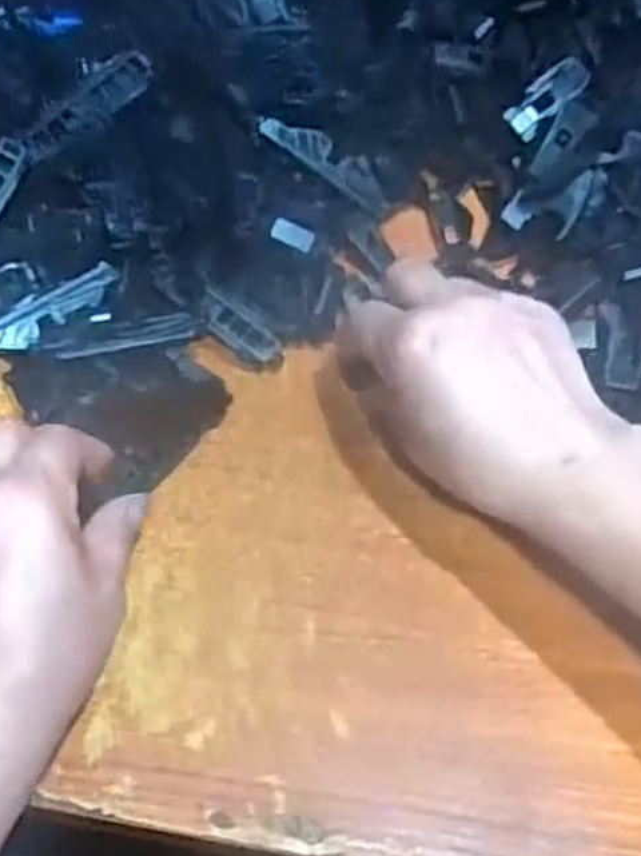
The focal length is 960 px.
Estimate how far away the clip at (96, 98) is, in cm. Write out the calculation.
Opposite edges: (29, 157), (145, 56)
Real span ≈ 7.4 cm
Span in the image = √((145 - 29)² + (157 - 56)²) = 154 px
Depth = focal length × real span / span in the image = 960 × 7.4 / 154 = 46.1 cm
